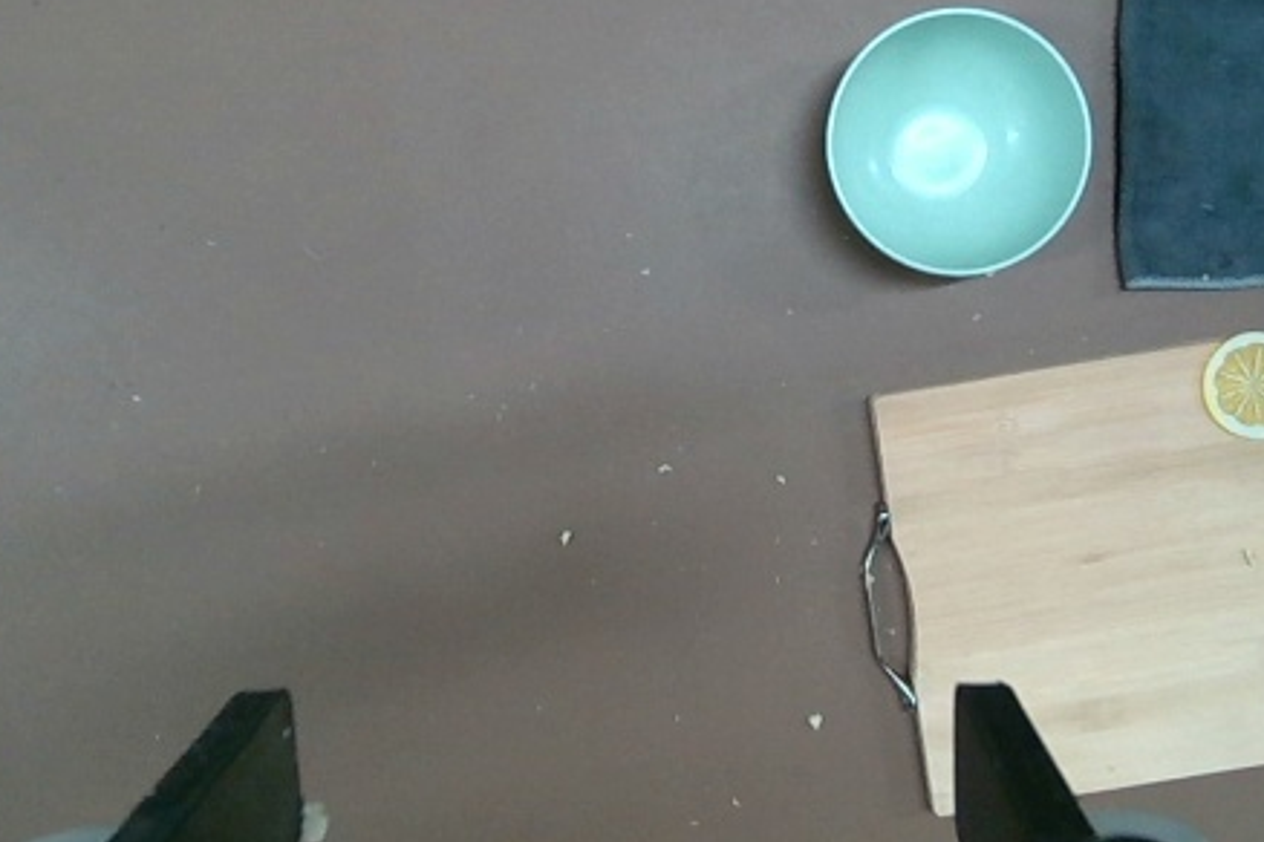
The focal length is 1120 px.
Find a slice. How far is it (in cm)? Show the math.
Pixel: (1256, 379)
Edges: (1258, 333), (1258, 436)
Apparent span = 436 − 333 = 103 px
Real span ≈ 5.6 cm
Depth = focal length × real span / apparent span = 1120 × 5.6 / 103 = 60.9 cm
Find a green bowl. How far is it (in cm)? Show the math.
Pixel: (962, 128)
Edges: (958, 10), (958, 275)
Apparent span = 275 − 10 = 265 px
Real span ≈ 13.5 cm
Depth = focal length × real span / apparent span = 1120 × 13.5 / 265 = 57.1 cm
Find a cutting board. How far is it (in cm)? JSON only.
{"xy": [1121, 560], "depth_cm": 60.5}
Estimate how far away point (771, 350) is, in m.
0.609
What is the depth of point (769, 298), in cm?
60.8
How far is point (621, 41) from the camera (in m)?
0.601
